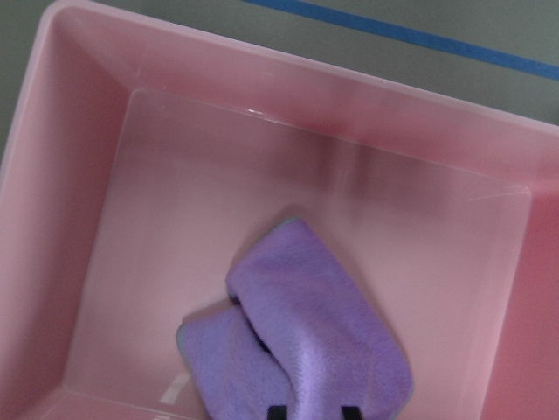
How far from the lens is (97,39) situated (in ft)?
0.703

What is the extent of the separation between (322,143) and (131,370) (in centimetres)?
21.1

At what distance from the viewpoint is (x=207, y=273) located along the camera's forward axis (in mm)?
287

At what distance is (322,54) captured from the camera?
0.966 feet

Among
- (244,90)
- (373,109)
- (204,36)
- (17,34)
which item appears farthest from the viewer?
(17,34)

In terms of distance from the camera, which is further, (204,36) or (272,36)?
(272,36)

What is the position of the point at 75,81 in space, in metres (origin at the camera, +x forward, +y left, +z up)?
(0.217, 0.110, 0.068)

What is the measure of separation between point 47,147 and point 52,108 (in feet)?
0.067

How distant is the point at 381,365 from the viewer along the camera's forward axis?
0.898 ft

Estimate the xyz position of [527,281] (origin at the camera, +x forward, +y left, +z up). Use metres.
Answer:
(0.286, -0.175, -0.051)

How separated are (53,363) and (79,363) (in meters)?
0.020

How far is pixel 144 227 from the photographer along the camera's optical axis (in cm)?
28.5

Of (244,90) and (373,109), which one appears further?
(244,90)

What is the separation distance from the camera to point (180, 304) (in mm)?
287

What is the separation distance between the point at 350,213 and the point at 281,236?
0.057 m

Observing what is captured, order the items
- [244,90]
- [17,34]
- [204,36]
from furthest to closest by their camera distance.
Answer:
[17,34] → [244,90] → [204,36]

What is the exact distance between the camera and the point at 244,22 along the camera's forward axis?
0.292 metres

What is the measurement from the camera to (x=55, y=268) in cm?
24.4

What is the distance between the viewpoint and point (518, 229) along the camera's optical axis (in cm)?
29.8

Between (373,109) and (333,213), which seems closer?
(373,109)

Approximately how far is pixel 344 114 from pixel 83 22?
0.148m

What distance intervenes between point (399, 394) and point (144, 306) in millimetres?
189

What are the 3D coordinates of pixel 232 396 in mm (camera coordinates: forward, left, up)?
(244, 29, -113)
